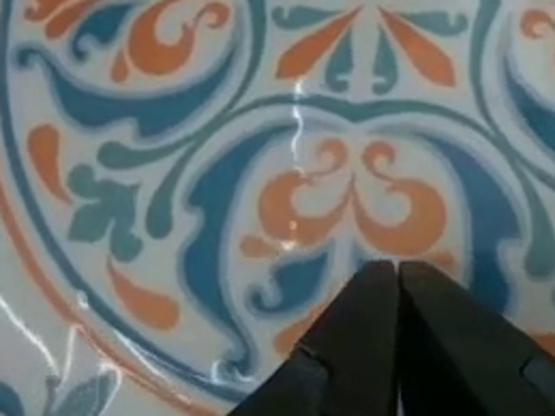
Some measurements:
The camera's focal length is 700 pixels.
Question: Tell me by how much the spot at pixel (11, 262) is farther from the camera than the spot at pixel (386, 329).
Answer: 4.9 centimetres.

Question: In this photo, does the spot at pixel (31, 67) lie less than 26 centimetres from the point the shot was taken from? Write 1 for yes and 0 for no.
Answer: 1

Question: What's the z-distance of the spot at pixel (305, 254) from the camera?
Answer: 11.5 centimetres.

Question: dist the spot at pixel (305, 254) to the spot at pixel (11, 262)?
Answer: 5.4 centimetres.

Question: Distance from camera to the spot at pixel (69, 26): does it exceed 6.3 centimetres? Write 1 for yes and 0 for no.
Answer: 1

